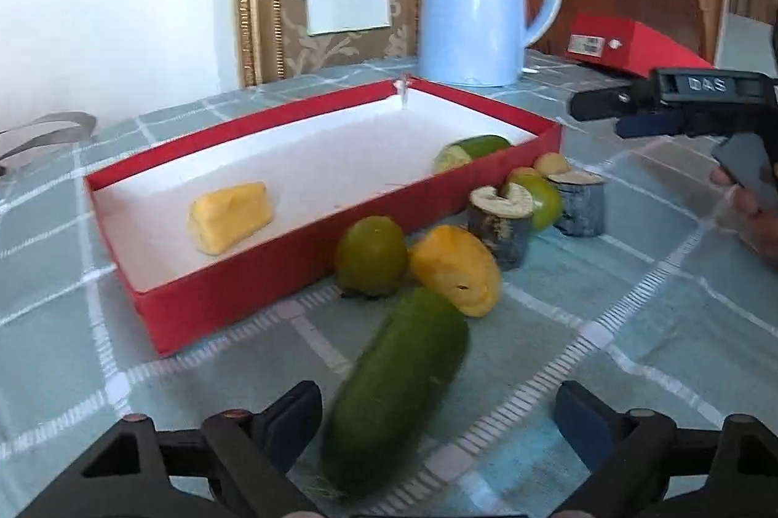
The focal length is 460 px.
How wide is the green fruit at pixel (370, 255) where the fingers would close on it? Roughly is fine.
Answer:
Side to side, the width of the green fruit at pixel (370, 255) is about 3 cm.
Which is the far one, the red box at pixel (230, 286) or the blue kettle?
Answer:
Of the red box at pixel (230, 286) and the blue kettle, the more distant from the viewpoint is the blue kettle.
